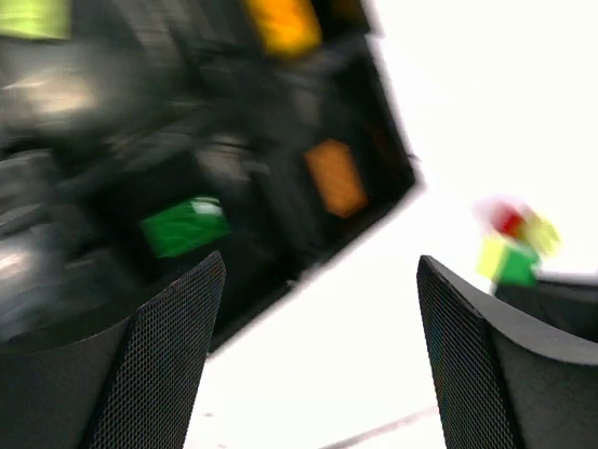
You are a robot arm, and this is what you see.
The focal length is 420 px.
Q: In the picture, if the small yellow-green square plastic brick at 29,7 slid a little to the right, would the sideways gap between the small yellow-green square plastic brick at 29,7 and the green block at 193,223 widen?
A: no
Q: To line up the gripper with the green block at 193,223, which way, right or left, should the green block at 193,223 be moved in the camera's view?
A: right
